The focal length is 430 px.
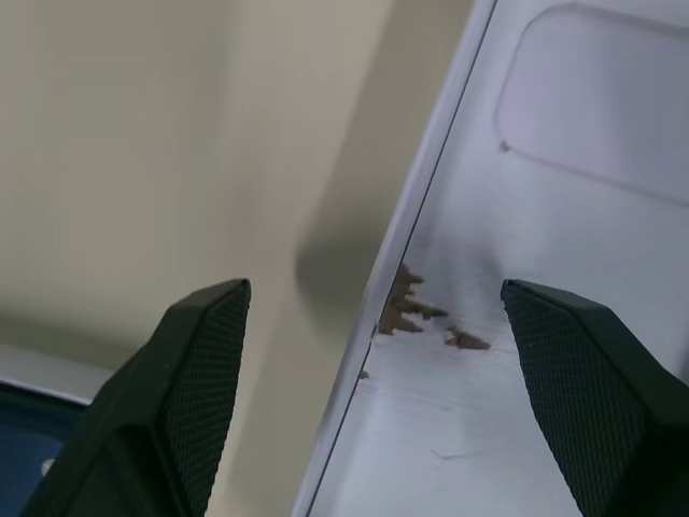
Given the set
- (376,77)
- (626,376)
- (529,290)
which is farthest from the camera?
(376,77)

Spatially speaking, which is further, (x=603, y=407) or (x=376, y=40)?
(x=376, y=40)

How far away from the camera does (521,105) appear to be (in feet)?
0.367

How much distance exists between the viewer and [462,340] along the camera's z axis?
111 mm

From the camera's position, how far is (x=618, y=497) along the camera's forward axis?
0.062 m

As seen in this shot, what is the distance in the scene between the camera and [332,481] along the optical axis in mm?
113

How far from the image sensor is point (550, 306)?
0.081 metres

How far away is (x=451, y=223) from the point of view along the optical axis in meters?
0.113

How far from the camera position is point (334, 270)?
120 mm

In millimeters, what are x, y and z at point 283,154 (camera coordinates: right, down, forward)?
(-16, -32, 128)

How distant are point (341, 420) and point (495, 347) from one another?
4.5 cm

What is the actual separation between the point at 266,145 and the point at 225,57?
3.2 cm

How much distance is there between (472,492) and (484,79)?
0.359ft

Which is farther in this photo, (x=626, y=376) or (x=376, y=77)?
(x=376, y=77)

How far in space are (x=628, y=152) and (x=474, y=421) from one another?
0.262ft

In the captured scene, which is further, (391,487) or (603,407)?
(391,487)

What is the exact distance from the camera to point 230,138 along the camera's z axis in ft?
0.428

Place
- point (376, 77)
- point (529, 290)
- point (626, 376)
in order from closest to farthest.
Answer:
point (626, 376), point (529, 290), point (376, 77)

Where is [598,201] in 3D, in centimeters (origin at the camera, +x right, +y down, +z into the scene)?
(6.7, -1.5, 10.8)

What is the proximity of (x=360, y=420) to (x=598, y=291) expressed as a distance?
7.0 centimetres

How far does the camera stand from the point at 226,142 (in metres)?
0.131

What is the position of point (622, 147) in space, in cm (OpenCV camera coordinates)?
(7.3, -2.9, 10.8)

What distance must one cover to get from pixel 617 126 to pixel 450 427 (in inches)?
3.52
